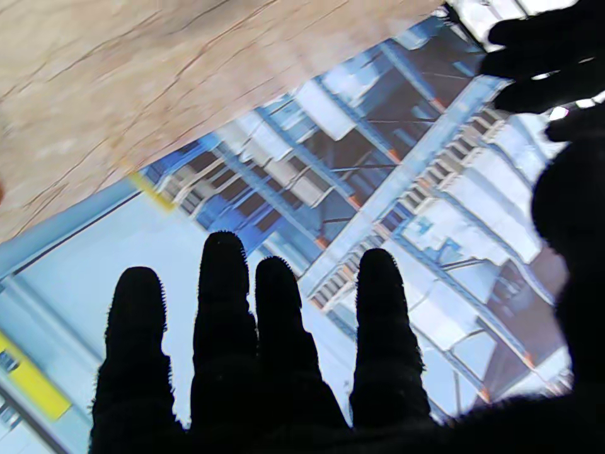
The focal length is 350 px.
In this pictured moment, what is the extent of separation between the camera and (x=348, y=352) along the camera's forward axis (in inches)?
16.92

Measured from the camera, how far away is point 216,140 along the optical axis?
486mm

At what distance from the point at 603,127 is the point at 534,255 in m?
0.526

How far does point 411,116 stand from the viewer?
680 mm

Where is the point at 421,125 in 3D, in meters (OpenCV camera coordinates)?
(0.233, -0.199, 0.680)

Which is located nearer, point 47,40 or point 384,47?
point 47,40

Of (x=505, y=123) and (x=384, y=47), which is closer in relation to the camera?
(x=384, y=47)

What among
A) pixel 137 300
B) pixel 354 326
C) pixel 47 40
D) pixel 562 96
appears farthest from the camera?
pixel 354 326

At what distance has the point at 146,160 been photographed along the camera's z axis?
1.342 ft

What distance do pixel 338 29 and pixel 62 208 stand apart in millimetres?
429

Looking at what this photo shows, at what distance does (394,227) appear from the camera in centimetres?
53.9

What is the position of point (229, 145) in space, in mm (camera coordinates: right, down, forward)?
(-105, -116, 490)

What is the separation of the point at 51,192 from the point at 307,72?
40.9 cm

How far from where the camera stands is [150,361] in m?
0.100

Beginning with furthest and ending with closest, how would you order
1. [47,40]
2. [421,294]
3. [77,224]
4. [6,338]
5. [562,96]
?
1. [421,294]
2. [77,224]
3. [6,338]
4. [562,96]
5. [47,40]

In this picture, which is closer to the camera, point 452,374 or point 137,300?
point 137,300

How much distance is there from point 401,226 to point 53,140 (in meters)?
0.457

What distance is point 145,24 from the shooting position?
0.227 metres

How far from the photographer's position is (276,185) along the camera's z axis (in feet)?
1.609

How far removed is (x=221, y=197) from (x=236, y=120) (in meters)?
0.135

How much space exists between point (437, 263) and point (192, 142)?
0.405 m

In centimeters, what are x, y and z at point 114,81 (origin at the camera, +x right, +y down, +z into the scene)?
(-14.1, -11.0, 25.3)

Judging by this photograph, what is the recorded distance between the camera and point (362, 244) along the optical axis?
0.503 meters
